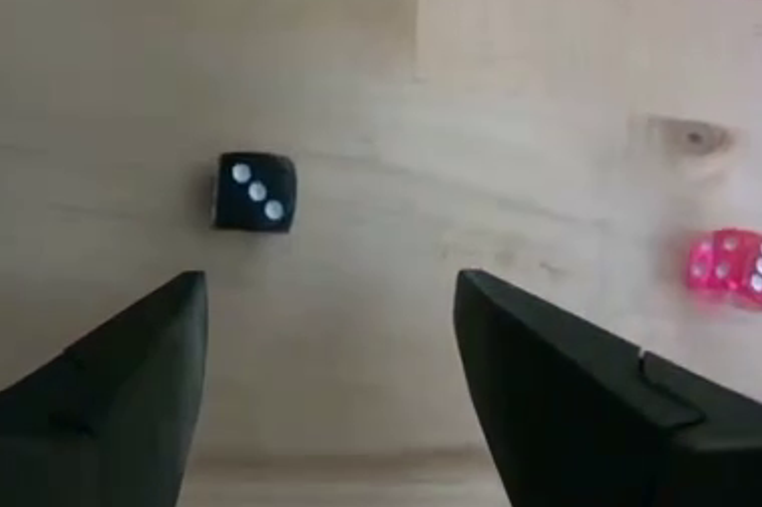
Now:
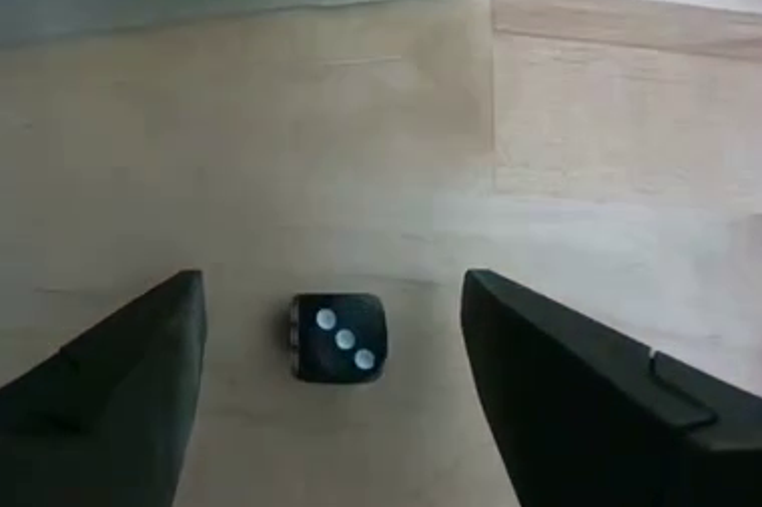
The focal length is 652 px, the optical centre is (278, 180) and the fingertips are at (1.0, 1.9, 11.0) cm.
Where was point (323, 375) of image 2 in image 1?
[237, 224]
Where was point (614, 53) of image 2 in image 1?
out of view
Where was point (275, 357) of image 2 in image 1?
[196, 213]
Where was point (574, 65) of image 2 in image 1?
out of view
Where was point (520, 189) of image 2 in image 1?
[438, 81]
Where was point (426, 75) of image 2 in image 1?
out of view
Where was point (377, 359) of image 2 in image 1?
[287, 211]
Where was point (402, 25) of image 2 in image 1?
out of view
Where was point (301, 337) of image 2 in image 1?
[220, 192]
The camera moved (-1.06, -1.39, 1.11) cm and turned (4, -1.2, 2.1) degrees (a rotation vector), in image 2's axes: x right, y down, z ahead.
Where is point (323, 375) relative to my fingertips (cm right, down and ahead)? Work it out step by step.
Same point in image 1: (237, 224)
Lens distortion: small
Corrected for the turn = (237, 224) rotated by (-4, 1.2, -2.1) degrees = (253, 271)
Shift in y = 271 - 375 = -104 px
Pixels from centre = 271 - 180 = 91 px
Depth = (focal length · move down - pixels from centre · move ahead) / shift = (652 · (-1.39) - 91 · 1.11) / (-104) = (-906.28 - 101.01) / (-104) = -1007.29 / (-104) = 9.7 cm
Right of the camera = (x - centre x) · depth / focal length = (323 - 278) · 9.7 / 652 = 0.7 cm
Down from the camera = (y - centre y) · depth / focal length = (375 - 180) · 9.7 / 652 = 2.9 cm
From the fingertips = (right, down, depth) - fingertips = (0.7, 2.9, 9.7) - (1.0, 1.9, 11.0) = (-0.3, 1.0, -1.3) cm
Between the fingers? yes
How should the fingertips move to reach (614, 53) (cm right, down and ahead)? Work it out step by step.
Same point in image 1: out of view, so can't triangulate
Estimated depth ≈ 12.9 cm
Right of the camera = (x - centre x) · depth / focal length = (614 - 278) · 12.9 / 652 = 6.6 cm
Down from the camera = (y - centre y) · depth / focal length = (53 - 180) · 12.9 / 652 = -2.5 cm
From the fingertips = (right, down, depth) - fingertips = (6.6, -2.5, 12.9) - (1.0, 1.9, 11.0) = (5.6, -4.4, 1.9) cm
Between the fingers? no
